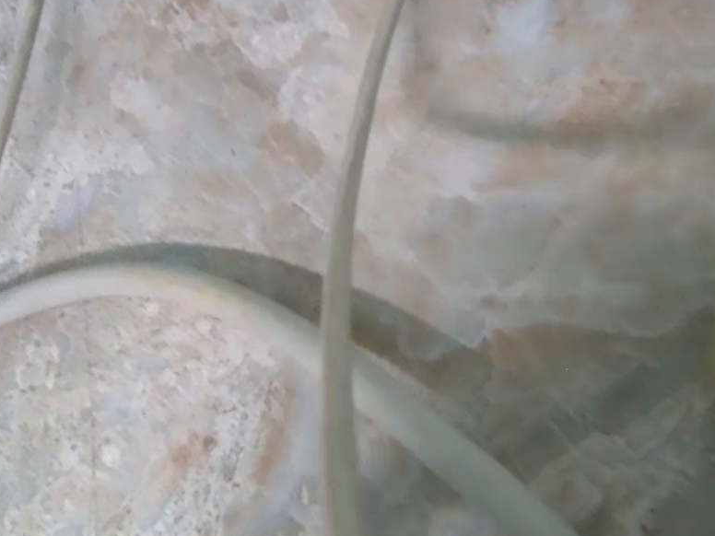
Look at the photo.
> Work out how far the spot at pixel (x=111, y=483) is from the spot at pixel (x=440, y=443). Give it in centimeters. Digits only.
7.6
> Please report the distance between the lens and the spot at pixel (x=566, y=289). Give it in centimeters. Digits only.
9.9
> Please report the distance between the lens and the spot at pixel (x=363, y=221). Give it in centimeters. Digits only.
11.7
> Now determine: the spot at pixel (x=207, y=394) or the spot at pixel (x=440, y=443), which is farther from the camera?
spot at pixel (x=207, y=394)
> The spot at pixel (x=566, y=289) from the spot at pixel (x=363, y=221), distance in centimeters? Digits only.
3.9
> Under 20 cm from the camera, the spot at pixel (x=461, y=385)? Answer yes or no.
Yes.
